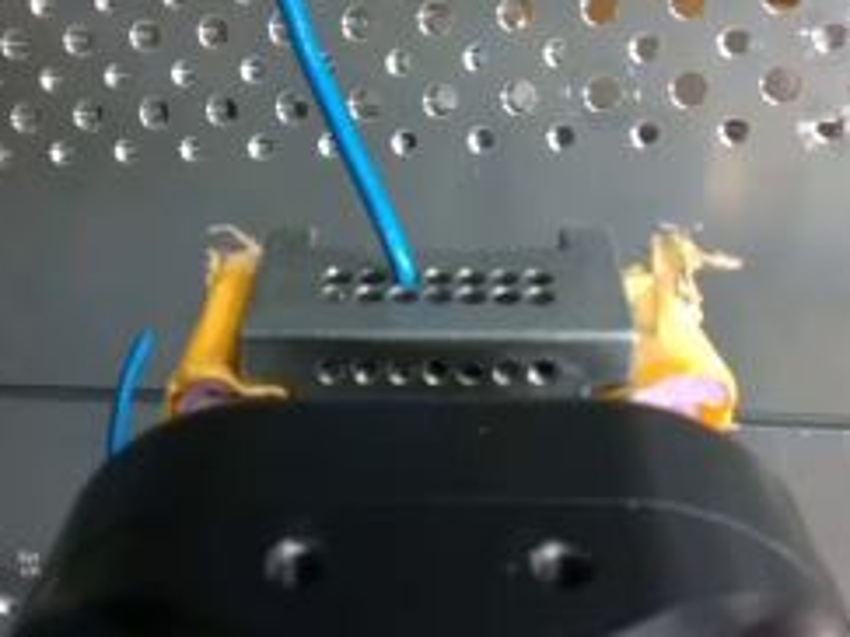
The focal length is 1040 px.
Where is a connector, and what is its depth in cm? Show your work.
Location: (425, 341)
Opposite edges: (250, 315), (627, 315)
Size in pixels = 627 − 250 = 377 px
Actual size ≈ 4.1 cm
Depth = focal length × actual size ÷ size in pixels = 1040 × 4.1 ÷ 377 = 11.3 cm
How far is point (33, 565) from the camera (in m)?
0.322
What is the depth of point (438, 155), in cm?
26.2
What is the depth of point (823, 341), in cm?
24.6
